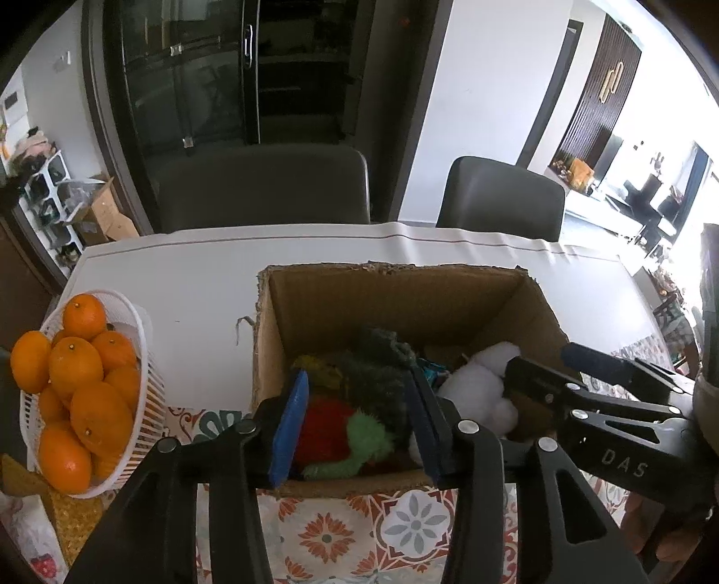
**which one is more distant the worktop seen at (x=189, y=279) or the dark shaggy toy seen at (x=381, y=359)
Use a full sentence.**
Of the worktop seen at (x=189, y=279) and the dark shaggy toy seen at (x=381, y=359), the one with the larger depth is the worktop.

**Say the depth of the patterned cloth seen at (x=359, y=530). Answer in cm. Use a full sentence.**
Measured from the camera, the patterned cloth seen at (x=359, y=530) is 20.7 centimeters away.

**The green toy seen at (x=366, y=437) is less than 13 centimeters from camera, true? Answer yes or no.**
No

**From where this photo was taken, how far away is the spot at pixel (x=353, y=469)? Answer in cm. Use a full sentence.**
The spot at pixel (x=353, y=469) lies at roughly 18.6 centimeters from the camera.

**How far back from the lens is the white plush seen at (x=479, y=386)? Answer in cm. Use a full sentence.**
The white plush seen at (x=479, y=386) lies at roughly 22.9 centimeters from the camera.

